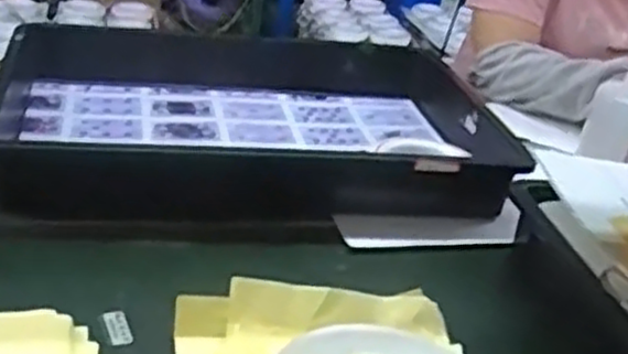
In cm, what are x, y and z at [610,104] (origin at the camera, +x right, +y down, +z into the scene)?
(33.0, -8.0, 92.6)

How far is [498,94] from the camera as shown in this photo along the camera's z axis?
1221mm

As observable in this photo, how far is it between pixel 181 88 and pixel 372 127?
262mm

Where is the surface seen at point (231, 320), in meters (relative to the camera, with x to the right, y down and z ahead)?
(-0.067, 0.116, 0.653)

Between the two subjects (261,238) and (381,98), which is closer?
(261,238)

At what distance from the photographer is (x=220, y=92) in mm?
1103

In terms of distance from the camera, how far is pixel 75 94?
1.026 metres

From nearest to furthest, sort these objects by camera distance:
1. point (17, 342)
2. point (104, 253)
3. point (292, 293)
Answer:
point (17, 342) < point (292, 293) < point (104, 253)

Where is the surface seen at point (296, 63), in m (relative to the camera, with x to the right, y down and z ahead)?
(-0.024, -0.156, 1.128)

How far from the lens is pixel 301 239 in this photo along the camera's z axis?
799 mm

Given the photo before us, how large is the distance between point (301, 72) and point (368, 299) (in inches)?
20.04

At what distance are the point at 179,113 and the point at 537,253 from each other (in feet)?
1.535

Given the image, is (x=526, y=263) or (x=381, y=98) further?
(x=381, y=98)

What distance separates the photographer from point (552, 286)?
81.8 cm

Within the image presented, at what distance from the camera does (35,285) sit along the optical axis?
0.675 m

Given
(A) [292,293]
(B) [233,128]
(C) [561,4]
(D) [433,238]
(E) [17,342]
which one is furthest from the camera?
(C) [561,4]

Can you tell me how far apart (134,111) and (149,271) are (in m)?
0.343

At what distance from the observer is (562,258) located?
84.5 centimetres

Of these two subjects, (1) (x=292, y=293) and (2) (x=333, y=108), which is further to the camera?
(2) (x=333, y=108)

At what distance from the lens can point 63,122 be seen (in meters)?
0.966

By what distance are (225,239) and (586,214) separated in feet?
1.080

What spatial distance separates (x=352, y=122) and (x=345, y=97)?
0.075 m

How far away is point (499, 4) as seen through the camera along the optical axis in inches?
50.37
